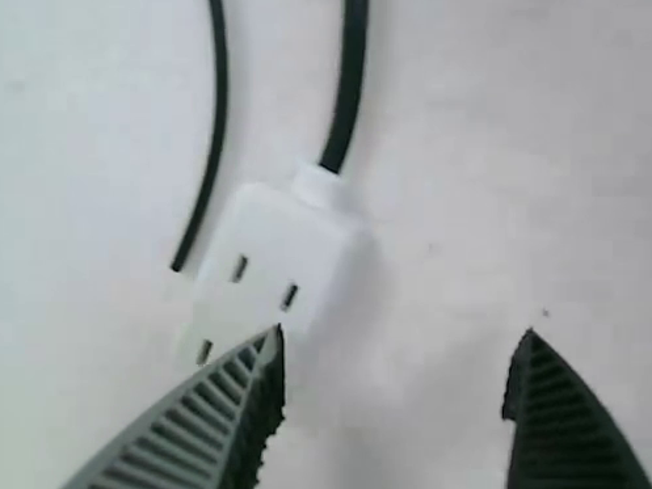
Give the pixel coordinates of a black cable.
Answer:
(349,57)

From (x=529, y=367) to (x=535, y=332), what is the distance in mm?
22

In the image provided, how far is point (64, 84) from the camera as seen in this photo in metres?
0.146

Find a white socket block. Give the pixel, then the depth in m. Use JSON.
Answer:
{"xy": [280, 269], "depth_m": 0.120}

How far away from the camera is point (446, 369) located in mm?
137

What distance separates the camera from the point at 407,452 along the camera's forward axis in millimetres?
144

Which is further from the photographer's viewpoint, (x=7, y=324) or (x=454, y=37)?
(x=7, y=324)

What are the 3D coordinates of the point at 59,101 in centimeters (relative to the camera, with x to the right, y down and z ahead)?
(-6.6, -3.6, 14.7)

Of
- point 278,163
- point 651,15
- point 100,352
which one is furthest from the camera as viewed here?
point 100,352

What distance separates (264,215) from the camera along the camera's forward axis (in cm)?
11.9

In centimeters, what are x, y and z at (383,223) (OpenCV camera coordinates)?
(1.3, -0.5, 13.3)

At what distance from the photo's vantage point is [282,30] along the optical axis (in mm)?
129

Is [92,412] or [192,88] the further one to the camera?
[92,412]

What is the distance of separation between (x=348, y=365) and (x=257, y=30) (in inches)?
3.15

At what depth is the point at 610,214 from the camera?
12.0 cm

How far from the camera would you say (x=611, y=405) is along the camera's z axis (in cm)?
12.9

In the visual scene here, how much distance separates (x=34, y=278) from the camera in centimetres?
16.2

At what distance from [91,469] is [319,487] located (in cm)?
7.9
